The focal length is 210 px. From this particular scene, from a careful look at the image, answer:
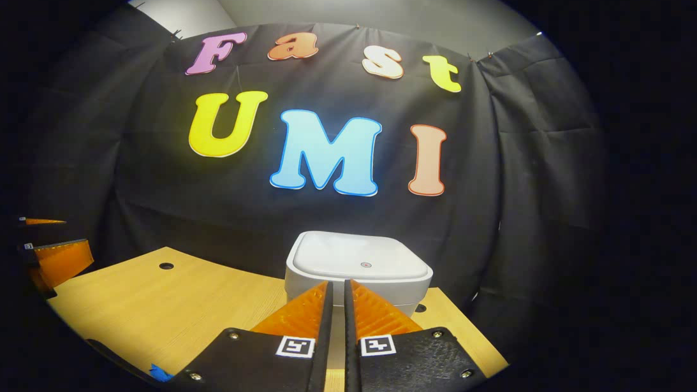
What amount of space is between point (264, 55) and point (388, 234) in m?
0.936

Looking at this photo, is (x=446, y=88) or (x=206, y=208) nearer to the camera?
(x=206, y=208)

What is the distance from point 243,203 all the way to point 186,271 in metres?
0.344

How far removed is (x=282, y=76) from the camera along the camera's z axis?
599 mm

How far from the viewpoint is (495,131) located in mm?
702

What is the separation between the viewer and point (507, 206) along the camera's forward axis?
645 mm

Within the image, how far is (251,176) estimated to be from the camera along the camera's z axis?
0.596 meters

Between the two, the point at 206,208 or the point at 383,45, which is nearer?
the point at 206,208

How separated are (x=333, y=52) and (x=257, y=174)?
0.638 metres

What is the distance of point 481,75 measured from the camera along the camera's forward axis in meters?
0.711

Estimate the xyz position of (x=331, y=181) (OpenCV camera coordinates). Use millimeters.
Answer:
(-55, -51, 643)

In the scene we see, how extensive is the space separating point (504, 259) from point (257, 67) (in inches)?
51.95

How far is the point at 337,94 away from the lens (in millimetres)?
639

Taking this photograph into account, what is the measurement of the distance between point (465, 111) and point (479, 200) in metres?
0.449

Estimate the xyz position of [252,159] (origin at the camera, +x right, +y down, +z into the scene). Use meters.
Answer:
(-0.313, -0.134, 0.594)

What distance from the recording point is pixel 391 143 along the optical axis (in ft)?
2.207

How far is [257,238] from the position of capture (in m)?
0.609

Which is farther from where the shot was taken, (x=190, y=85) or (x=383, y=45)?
(x=383, y=45)

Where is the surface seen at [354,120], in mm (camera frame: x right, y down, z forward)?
(21, -291, 645)

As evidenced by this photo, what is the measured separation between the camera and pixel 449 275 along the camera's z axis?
73.2cm

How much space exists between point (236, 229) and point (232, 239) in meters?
0.045
